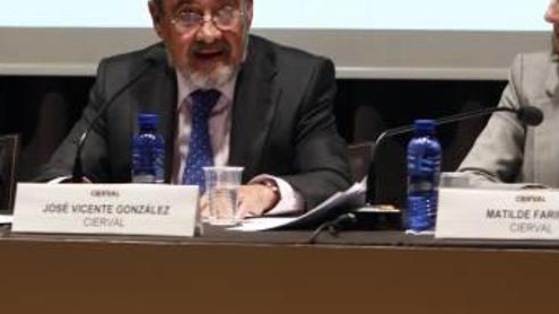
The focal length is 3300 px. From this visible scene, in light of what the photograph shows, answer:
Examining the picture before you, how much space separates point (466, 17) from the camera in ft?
31.3

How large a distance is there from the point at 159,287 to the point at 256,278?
14cm

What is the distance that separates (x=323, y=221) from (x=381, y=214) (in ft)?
0.46

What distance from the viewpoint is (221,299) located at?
4628mm

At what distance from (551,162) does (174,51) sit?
2.84 ft

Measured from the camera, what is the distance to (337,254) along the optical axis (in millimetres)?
4574

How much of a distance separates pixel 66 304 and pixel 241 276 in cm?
26

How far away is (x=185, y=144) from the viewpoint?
731cm

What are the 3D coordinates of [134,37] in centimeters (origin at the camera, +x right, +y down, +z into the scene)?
(-43, -35, 973)

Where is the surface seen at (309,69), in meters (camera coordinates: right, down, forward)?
(0.07, -0.20, 7.57)

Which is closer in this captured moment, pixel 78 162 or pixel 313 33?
pixel 78 162

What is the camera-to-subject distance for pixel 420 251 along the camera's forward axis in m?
4.53

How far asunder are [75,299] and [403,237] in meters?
0.49

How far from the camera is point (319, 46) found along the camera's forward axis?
9.64 metres

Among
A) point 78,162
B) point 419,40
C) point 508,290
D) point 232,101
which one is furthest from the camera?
point 419,40

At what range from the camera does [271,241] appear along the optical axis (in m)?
4.70

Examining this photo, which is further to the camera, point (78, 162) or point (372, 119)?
point (372, 119)

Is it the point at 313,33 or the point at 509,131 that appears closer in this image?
the point at 509,131

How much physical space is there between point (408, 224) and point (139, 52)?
7.77 feet

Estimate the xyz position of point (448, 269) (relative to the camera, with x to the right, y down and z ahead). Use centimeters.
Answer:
(23, 15, 452)

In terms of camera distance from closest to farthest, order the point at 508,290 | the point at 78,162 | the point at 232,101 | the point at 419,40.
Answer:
1. the point at 508,290
2. the point at 78,162
3. the point at 232,101
4. the point at 419,40

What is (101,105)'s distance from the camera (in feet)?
24.3

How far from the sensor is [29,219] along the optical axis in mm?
4837
